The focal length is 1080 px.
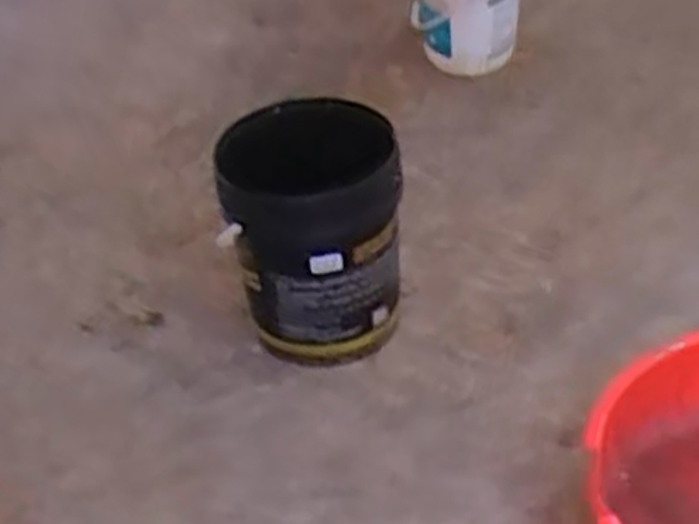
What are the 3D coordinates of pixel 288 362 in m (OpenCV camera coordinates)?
(-0.101, 0.166, 1.769)

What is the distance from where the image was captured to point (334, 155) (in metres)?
1.676

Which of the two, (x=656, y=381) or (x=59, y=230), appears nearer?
(x=656, y=381)

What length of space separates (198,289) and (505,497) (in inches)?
27.28

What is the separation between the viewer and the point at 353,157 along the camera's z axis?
65.53 inches

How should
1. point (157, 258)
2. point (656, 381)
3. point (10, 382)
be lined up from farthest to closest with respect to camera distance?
point (157, 258) > point (10, 382) > point (656, 381)

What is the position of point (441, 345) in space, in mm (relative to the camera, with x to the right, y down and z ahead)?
(155, 141, 1798)

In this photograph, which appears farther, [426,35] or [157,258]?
[426,35]

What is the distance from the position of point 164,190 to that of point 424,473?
0.868 m

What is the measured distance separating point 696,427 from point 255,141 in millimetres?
789

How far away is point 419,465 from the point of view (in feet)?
5.211

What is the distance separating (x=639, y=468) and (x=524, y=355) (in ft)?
1.010

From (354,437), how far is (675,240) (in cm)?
73.9

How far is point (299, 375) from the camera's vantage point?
5.731 feet

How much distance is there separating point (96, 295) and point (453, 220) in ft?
2.210

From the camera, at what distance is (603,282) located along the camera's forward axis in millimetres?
1913

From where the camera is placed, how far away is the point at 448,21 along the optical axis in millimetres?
2279

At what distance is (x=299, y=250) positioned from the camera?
5.341ft

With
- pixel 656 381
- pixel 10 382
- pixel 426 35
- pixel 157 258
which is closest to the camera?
pixel 656 381

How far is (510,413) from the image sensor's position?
165.7 centimetres

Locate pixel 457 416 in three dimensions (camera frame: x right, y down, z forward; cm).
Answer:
(16.7, 23.9, 166.1)

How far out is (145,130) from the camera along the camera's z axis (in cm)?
226.9

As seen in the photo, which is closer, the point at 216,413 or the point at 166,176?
the point at 216,413
